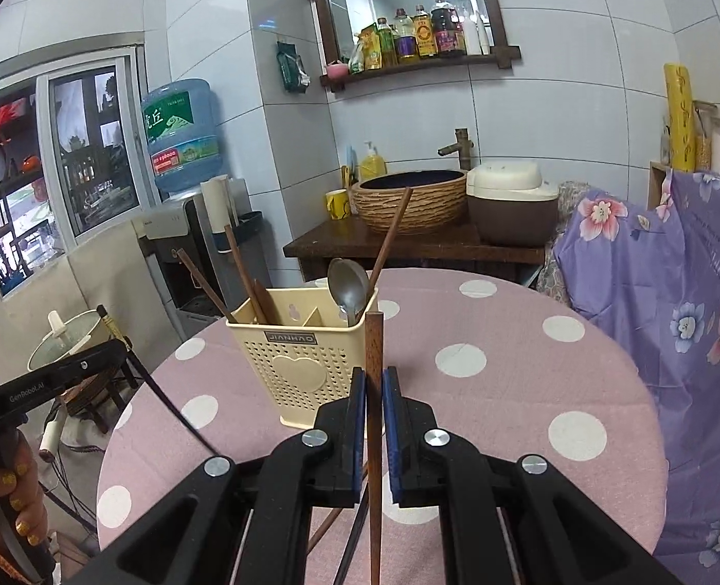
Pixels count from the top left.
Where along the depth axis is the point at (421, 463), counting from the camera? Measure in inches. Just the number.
2.8
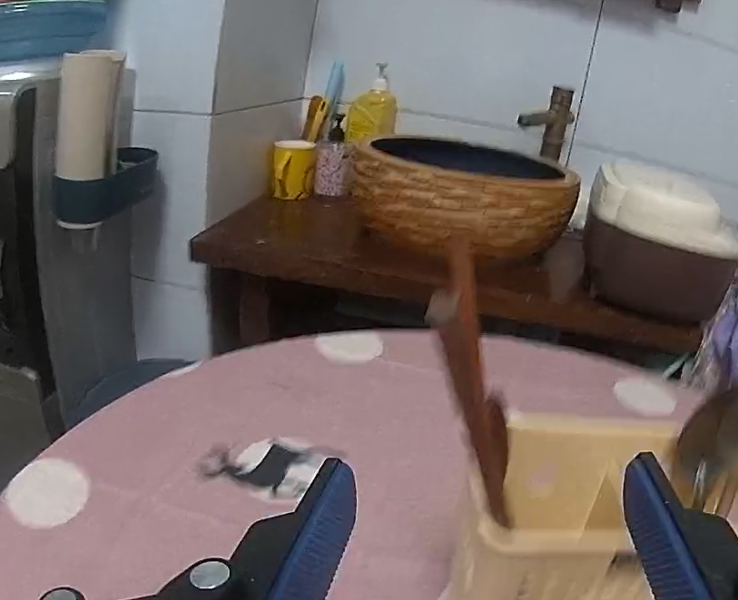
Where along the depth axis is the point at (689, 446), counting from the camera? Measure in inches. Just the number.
8.3
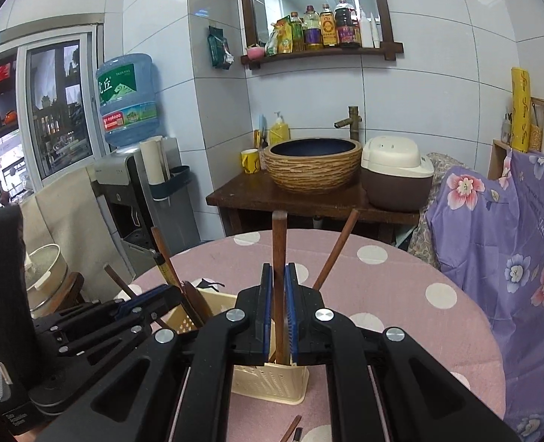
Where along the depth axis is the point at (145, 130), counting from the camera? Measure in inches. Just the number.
31.0
